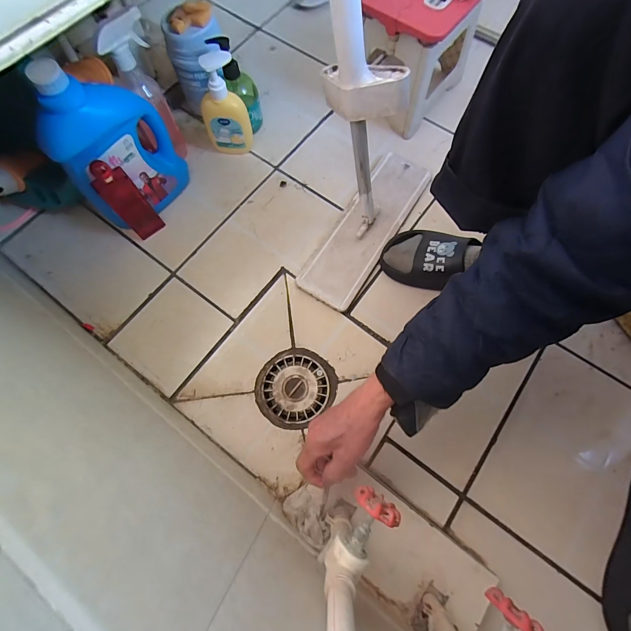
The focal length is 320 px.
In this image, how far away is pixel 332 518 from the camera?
40.1 cm

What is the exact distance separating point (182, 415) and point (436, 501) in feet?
1.361

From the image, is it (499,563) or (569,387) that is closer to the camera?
(499,563)

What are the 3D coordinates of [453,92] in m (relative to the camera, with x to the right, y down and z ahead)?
(0.315, -0.509, 0.725)

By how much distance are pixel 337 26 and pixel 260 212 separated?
1.064ft

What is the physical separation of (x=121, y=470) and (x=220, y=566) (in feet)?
0.360

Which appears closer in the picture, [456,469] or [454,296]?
[454,296]

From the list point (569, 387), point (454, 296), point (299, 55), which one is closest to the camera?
point (454, 296)

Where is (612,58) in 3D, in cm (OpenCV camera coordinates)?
(18.3, -15.8, 19.6)

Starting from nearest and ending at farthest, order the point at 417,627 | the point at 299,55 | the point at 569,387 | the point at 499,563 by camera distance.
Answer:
the point at 417,627
the point at 499,563
the point at 569,387
the point at 299,55

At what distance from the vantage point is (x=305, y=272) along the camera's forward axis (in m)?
0.579

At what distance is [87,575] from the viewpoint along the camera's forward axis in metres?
0.155

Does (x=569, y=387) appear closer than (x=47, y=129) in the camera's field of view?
No

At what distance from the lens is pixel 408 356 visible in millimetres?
347

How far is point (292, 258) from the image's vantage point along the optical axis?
0.601m

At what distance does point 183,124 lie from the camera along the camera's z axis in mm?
692

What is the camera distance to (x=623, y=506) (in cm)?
45.4

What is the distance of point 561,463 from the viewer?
0.482m

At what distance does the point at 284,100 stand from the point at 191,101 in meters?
0.201

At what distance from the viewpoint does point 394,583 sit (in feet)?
1.355

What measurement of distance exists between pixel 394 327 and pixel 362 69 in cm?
37.7

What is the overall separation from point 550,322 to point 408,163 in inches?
18.34

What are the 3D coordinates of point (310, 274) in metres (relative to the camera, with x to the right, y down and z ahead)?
(-0.008, -0.074, 0.574)
